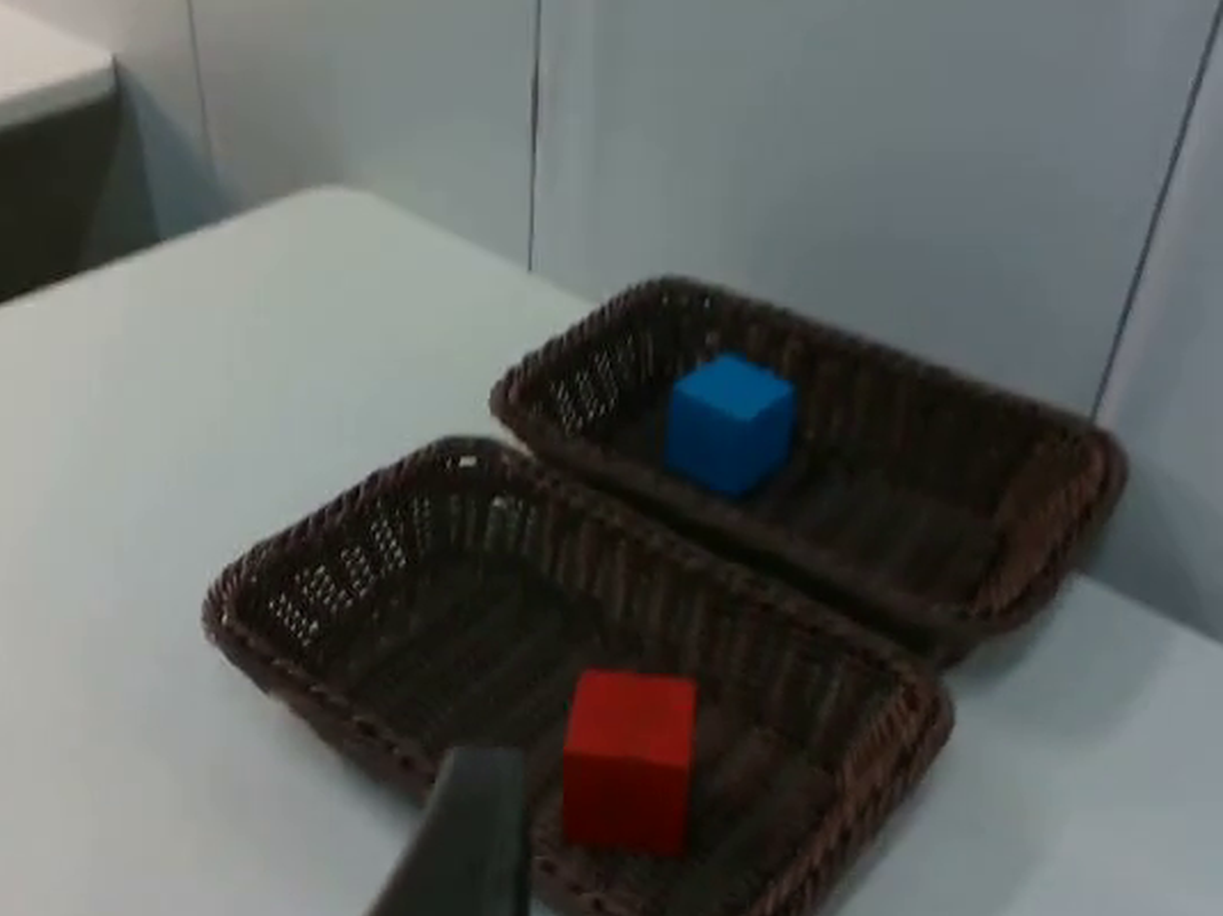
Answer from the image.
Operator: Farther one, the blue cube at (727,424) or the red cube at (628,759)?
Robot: The blue cube
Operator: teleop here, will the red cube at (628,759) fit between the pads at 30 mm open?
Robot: No
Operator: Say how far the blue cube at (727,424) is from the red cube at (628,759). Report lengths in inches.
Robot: ~9 in
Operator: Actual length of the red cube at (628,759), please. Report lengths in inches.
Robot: ~3 in
